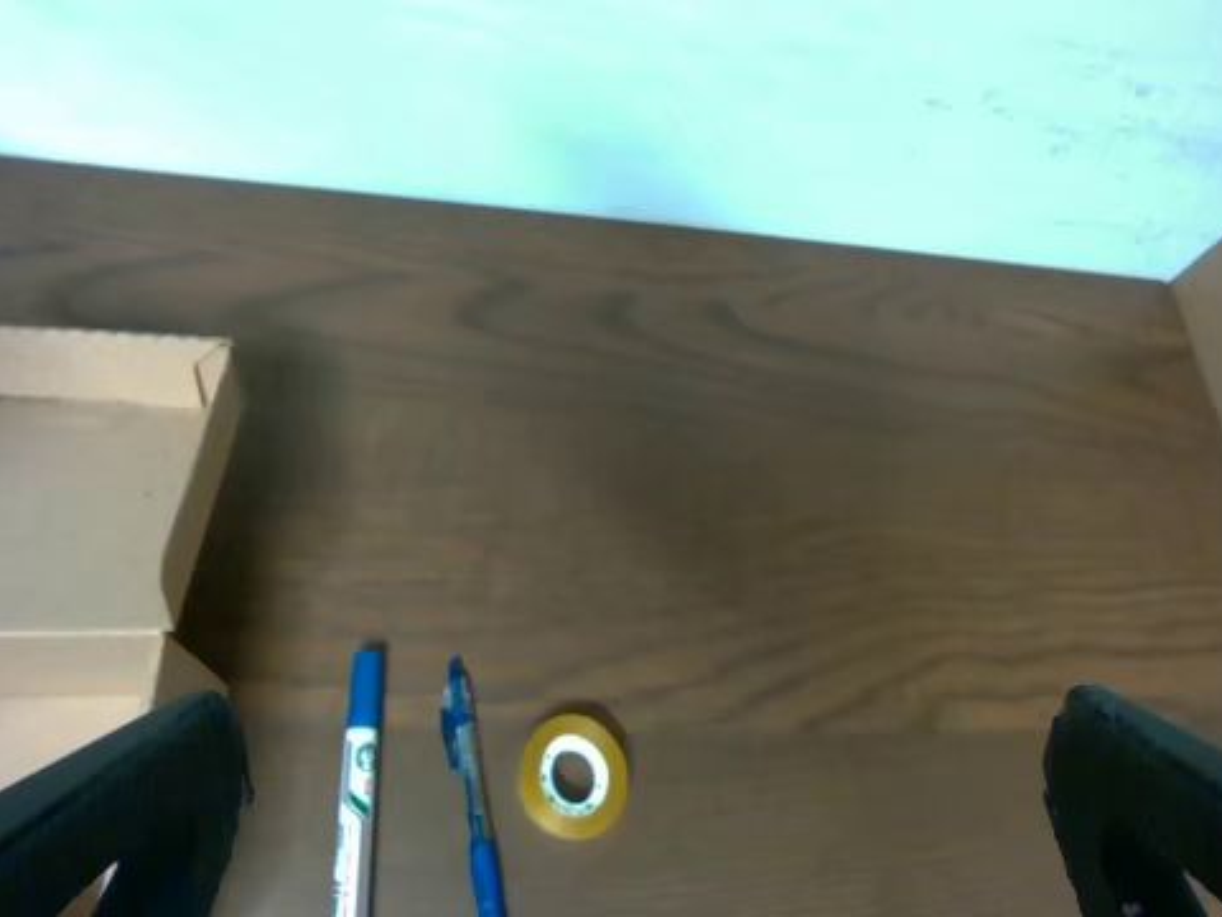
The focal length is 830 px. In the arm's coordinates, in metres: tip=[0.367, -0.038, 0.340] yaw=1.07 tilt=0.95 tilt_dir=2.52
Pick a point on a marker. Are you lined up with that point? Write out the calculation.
Marker: at (360, 747)
Spot straight below the gripper: (518, 879)
Error right in the image ≈ -0.081 m
Error up in the image ≈ 0.056 m
Image right, in the arm's axes = (cos(yaw), sin(yaw)) = (cos(1.07), sin(1.07)) = (0.480, 0.877)
Image up, in the arm's axes = (-sin(yaw), cos(yaw)) = (-0.877, 0.480)
Move = error right × image right + error up × image up = -0.081 × (0.480, 0.877) + 0.056 × (-0.877, 0.480) = (-0.088, -0.044) m
Goal = tip + move = (0.367, -0.038) + (-0.088, -0.044) = (0.279, -0.082) m
Length of the move = √((-0.088)² + (-0.044)²) = 0.098 m
Lined up (within 0.02 m)? 0.098 ≥ 0.02, so no
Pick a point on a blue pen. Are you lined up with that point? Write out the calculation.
Blue pen: at (456, 717)
Spot straight below the gripper: (518, 879)
Error right in the image ≈ -0.036 m
Error up in the image ≈ 0.075 m
Image right, in the arm's axes = (cos(yaw), sin(yaw)) = (cos(1.07), sin(1.07)) = (0.480, 0.877)
Image up, in the arm's axes = (-sin(yaw), cos(yaw)) = (-0.877, 0.480)
Move = error right × image right + error up × image up = -0.036 × (0.480, 0.877) + 0.075 × (-0.877, 0.480) = (-0.083, 0.004) m
Goal = tip + move = (0.367, -0.038) + (-0.083, 0.004) = (0.284, -0.034) m
Length of the move = √((-0.083)² + 0.004²) = 0.083 m
Lined up (within 0.02 m)? 0.083 ≥ 0.02, so no
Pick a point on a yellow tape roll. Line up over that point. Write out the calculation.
Yellow tape roll: at (571, 734)
Spot straight below the gripper: (518, 879)
Error right in the image ≈ 0.022 m
Error up in the image ≈ 0.067 m
Image right, in the arm's axes = (cos(yaw), sin(yaw)) = (cos(1.07), sin(1.07)) = (0.480, 0.877)
Image up, in the arm's axes = (-sin(yaw), cos(yaw)) = (-0.877, 0.480)
Move = error right × image right + error up × image up = 0.022 × (0.480, 0.877) + 0.067 × (-0.877, 0.480) = (-0.048, 0.051) m
Goal = tip + move = (0.367, -0.038) + (-0.048, 0.051) = (0.319, 0.013) m
Length of the move = √((-0.048)² + 0.051²) = 0.070 m
Lined up to begin with (within 0.02 m)? 0.070 ≥ 0.02, so no
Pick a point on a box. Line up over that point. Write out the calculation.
Box: at (31, 441)
Spot straight below the gripper: (518, 879)
Error right in the image ≈ -0.241 m
Error up in the image ≈ 0.175 m
Image right, in the arm's axes = (cos(yaw), sin(yaw)) = (cos(1.07), sin(1.07)) = (0.480, 0.877)
Image up, in the arm's axes = (-sin(yaw), cos(yaw)) = (-0.877, 0.480)
Move = error right × image right + error up × image up = -0.241 × (0.480, 0.877) + 0.175 × (-0.877, 0.480) = (-0.269, -0.127) m
Goal = tip + move = (0.367, -0.038) + (-0.269, -0.127) = (0.098, -0.165) m
Length of the move = √((-0.269)² + (-0.127)²) = 0.297 m
Lined up to begin with (within 0.02 m)? 0.297 ≥ 0.02, so no
